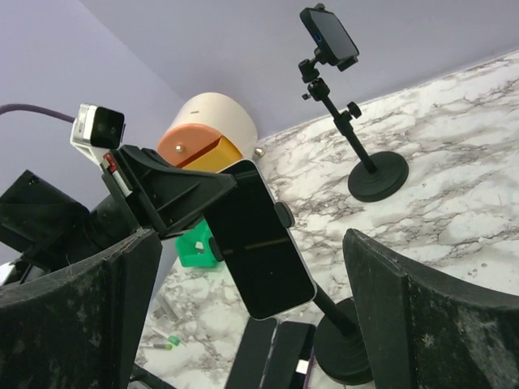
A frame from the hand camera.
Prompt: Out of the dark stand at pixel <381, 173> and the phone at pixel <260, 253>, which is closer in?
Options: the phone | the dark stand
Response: the phone

